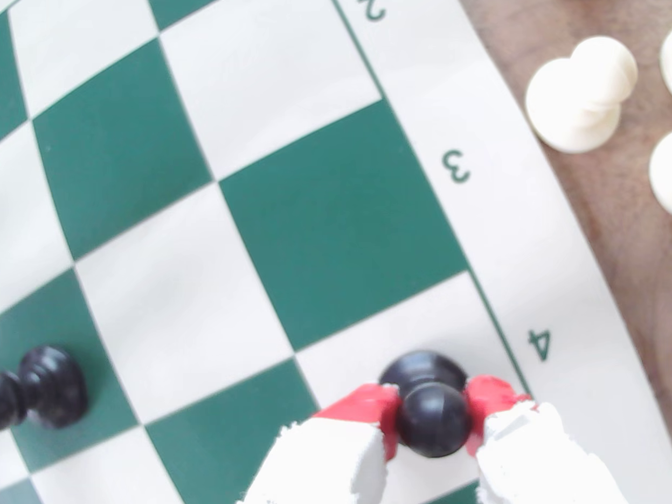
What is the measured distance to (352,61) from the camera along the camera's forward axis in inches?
5.05

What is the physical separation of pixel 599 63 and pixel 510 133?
31 millimetres

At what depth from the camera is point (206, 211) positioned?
130mm

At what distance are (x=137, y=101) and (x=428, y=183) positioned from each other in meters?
0.06

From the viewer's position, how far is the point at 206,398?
0.13 meters

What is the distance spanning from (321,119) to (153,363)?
60mm

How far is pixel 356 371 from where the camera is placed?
125 millimetres

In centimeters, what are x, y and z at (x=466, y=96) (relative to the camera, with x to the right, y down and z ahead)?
(2.5, -3.1, 12.5)

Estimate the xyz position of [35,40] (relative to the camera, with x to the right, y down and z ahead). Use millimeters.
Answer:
(-77, -52, 139)

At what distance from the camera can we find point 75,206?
13.4 cm

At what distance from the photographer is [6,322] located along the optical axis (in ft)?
0.45

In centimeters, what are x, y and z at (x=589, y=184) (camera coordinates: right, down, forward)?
(4.9, -1.3, 12.3)

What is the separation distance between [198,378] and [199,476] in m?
0.02

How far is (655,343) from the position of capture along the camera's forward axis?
119mm

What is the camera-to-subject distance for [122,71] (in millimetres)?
135

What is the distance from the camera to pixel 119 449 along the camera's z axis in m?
0.13

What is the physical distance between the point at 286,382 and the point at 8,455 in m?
0.08

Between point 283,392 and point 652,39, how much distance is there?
106 millimetres
